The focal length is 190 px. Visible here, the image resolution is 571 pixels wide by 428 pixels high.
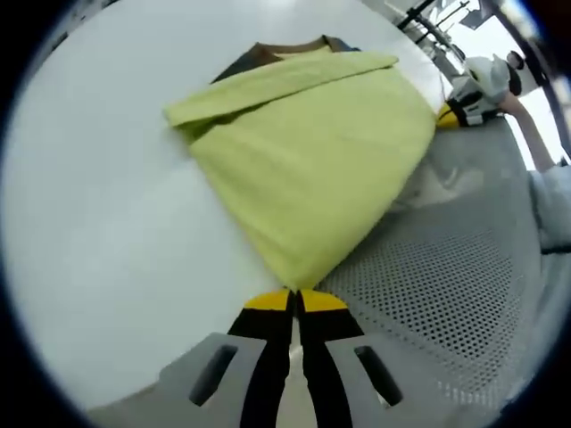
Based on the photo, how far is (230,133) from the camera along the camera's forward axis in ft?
0.411

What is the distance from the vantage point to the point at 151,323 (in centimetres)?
8.9

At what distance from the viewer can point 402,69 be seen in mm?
263

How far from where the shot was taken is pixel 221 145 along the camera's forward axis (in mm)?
122

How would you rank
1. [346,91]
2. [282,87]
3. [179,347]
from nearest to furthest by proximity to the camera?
1. [179,347]
2. [282,87]
3. [346,91]

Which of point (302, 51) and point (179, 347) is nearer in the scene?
point (179, 347)

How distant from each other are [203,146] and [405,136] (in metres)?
0.215

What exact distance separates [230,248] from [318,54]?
242mm

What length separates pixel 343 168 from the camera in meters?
0.147

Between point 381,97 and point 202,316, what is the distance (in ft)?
0.955

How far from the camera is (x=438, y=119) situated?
24.2 cm

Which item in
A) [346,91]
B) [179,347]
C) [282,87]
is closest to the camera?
[179,347]

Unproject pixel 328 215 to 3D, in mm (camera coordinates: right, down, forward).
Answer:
(25, 4, 133)

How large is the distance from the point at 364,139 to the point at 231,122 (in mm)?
120

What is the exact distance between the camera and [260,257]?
0.406 ft

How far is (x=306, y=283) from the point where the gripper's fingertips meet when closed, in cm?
1.2

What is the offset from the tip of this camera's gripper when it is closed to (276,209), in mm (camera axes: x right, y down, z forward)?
(-9, -51, 0)

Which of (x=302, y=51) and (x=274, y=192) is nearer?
(x=274, y=192)

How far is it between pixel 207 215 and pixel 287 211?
54mm

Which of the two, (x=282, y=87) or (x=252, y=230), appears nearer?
(x=252, y=230)

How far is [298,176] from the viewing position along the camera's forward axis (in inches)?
5.26

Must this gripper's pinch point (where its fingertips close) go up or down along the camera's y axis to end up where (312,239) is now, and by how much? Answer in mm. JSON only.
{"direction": "up", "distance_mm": 30}

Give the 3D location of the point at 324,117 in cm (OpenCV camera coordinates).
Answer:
(2.8, -8.2, 15.4)

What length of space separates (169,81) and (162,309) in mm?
197

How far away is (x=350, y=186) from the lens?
145mm

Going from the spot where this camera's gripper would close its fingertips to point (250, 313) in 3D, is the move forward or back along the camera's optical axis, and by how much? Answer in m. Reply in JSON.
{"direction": "back", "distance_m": 0.041}

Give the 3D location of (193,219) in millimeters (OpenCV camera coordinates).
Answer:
(-67, 7, 114)
